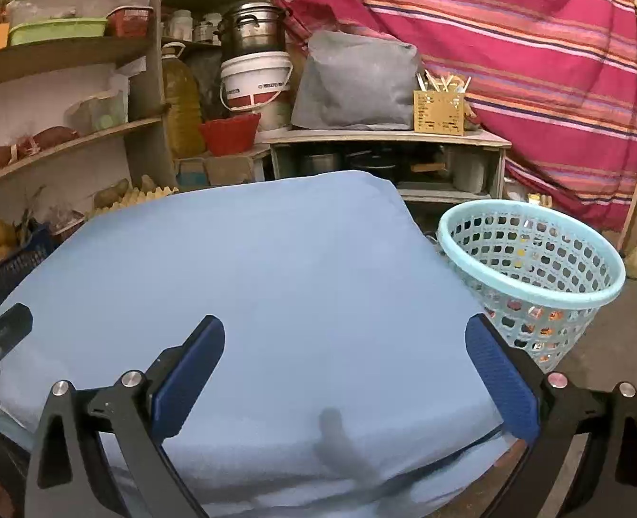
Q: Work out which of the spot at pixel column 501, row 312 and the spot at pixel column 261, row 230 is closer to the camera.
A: The spot at pixel column 501, row 312
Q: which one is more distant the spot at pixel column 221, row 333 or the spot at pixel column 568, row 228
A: The spot at pixel column 568, row 228
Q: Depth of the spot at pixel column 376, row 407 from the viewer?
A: 16.7 cm
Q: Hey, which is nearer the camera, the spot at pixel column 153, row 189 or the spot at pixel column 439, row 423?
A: The spot at pixel column 439, row 423
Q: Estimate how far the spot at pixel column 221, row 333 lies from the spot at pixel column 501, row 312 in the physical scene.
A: 25.5 cm
